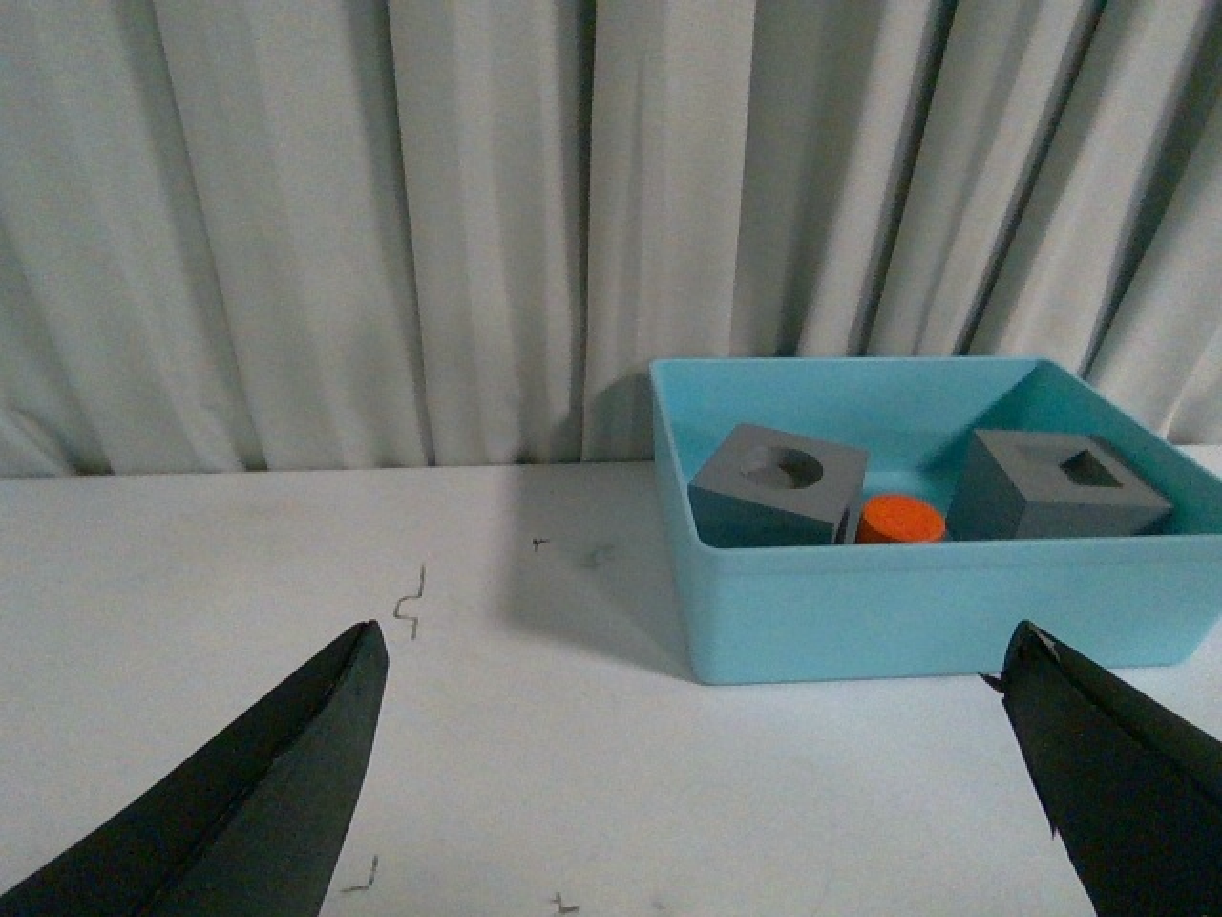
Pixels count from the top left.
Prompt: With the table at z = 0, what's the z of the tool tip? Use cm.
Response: 26.2 cm.

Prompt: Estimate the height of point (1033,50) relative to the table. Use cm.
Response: 31.1 cm.

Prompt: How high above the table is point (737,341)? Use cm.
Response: 10.6 cm.

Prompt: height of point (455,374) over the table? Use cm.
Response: 8.9 cm.

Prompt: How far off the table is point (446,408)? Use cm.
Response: 5.8 cm.

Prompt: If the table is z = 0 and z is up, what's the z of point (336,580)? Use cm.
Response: 0.0 cm.

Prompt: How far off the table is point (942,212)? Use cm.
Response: 20.9 cm.

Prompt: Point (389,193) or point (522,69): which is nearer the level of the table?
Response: Point (389,193).

